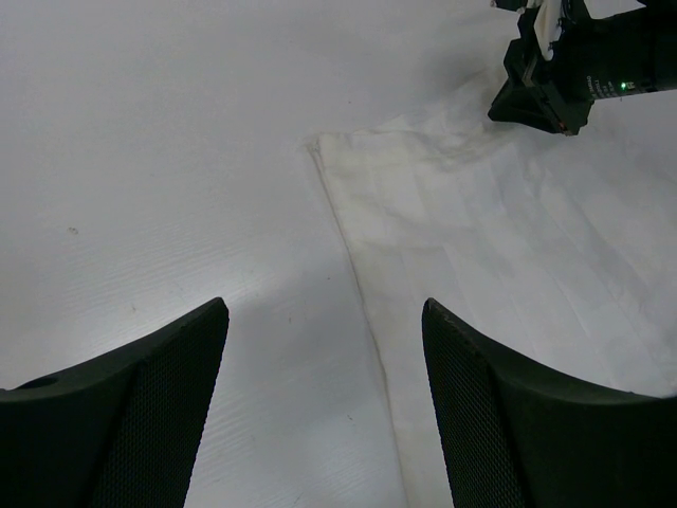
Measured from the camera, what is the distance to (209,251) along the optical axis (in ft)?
1.181

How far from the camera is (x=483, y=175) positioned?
0.420m

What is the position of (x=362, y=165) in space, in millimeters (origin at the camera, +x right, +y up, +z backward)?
(23, 88, -398)

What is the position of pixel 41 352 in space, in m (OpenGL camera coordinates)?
(-0.233, -0.075, -0.322)

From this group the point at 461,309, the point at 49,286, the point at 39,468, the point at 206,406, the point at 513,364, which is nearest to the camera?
the point at 39,468

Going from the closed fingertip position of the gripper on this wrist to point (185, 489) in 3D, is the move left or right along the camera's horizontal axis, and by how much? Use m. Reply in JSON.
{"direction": "left", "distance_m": 0.035}

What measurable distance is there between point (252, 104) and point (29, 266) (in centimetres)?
23.2

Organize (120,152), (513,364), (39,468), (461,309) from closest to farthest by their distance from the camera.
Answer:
(39,468)
(513,364)
(120,152)
(461,309)

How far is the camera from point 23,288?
0.326 m

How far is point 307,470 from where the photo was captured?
0.350 metres

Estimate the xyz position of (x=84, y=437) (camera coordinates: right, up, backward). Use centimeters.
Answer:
(-4.2, -2.9, -6.7)

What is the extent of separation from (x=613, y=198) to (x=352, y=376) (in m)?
0.346

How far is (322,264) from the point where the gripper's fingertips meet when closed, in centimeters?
22.9

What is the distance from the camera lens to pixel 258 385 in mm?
352

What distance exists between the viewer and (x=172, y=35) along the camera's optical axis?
382mm

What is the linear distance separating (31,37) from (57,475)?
43.0 centimetres

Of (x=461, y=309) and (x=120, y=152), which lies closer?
(x=120, y=152)

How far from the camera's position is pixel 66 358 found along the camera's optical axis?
1.067ft

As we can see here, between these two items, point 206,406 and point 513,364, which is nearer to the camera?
point 513,364

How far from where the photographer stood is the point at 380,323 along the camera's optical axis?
0.379 meters

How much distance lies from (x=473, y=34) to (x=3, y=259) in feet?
1.629

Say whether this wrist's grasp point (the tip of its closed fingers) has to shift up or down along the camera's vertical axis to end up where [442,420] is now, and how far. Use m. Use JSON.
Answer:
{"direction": "down", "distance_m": 0.030}

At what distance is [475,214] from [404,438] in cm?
22.2

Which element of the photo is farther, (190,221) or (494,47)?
(494,47)

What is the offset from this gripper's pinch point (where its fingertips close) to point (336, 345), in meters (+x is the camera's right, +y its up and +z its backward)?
(0.005, -0.061, -0.220)

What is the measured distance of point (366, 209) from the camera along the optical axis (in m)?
0.392

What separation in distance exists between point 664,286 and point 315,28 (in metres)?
0.461
